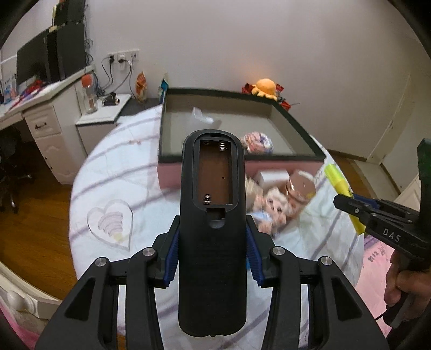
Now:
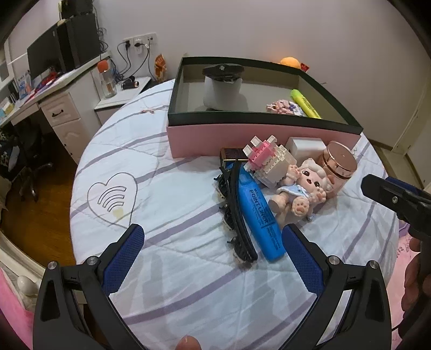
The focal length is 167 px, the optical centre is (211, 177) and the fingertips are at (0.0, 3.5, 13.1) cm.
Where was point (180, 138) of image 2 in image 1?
[166, 172]
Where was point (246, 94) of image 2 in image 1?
[223, 126]
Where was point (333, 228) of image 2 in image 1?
[296, 242]
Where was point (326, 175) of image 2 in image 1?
[287, 202]
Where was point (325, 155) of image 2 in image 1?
[288, 185]
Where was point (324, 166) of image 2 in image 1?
[287, 194]
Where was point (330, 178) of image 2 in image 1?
[292, 203]
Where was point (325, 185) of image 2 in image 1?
[287, 209]
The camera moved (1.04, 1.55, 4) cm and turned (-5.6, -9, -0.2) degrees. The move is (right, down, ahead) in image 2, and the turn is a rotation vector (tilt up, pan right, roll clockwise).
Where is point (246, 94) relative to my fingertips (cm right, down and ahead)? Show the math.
Match in image 1: (223, 126)
Lens distortion: too large to triangulate
Depth by eye ~ 28.7 cm
Right of the camera ~ 6.7 cm
Down from the camera ~ -16.0 cm
Offset = (right, down, depth) - fingertips = (6.7, -16.0, 28.7) - (0.0, 3.5, 13.1) = (6.7, -19.5, 15.6) cm
Would closing now pinch that exact spot? no
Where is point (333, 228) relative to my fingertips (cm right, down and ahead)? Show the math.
Match in image 1: (296, 242)
Lens distortion: too large to triangulate
Depth by eye ~ 14.1 cm
Right of the camera ~ 13.5 cm
Down from the camera ~ 5.6 cm
Offset = (right, down, depth) - fingertips = (13.5, 5.6, 14.1) - (0.0, 3.5, 13.1) = (13.5, 2.1, 1.0) cm
Would closing now pinch that exact spot? no
